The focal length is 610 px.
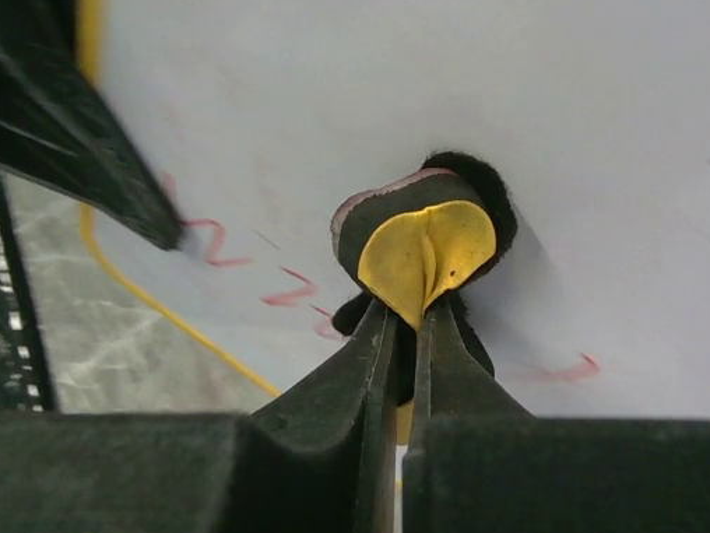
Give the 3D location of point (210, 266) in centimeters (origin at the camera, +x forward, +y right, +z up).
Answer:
(23.8, -5.3, 0.0)

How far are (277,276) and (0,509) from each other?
0.600 ft

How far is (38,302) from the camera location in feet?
1.218

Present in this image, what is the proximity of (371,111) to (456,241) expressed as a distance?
3.8cm

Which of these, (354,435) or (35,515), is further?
(354,435)

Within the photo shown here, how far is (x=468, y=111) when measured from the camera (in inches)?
4.98

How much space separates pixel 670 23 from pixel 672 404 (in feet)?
0.333

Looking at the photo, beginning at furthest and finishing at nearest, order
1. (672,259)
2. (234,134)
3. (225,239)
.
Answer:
(225,239)
(234,134)
(672,259)

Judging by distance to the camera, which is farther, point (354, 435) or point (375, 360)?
point (375, 360)

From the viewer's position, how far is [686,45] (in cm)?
9.4

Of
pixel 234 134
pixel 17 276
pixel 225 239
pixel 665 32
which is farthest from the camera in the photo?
pixel 17 276

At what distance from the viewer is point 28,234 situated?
0.378m

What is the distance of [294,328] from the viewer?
237 mm

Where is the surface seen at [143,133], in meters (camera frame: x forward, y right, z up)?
(0.199, -0.065, 0.042)

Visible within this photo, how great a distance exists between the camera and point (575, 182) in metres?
0.123

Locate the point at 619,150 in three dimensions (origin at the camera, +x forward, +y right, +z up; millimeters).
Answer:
(113, 52, 23)

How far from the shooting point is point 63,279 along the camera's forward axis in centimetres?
37.1

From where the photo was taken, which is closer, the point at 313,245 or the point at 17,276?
the point at 313,245

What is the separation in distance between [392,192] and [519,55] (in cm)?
4.1

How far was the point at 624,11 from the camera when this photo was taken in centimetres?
9.6

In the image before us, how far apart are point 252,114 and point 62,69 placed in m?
0.060

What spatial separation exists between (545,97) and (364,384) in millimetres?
66

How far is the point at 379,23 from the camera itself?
0.406 ft
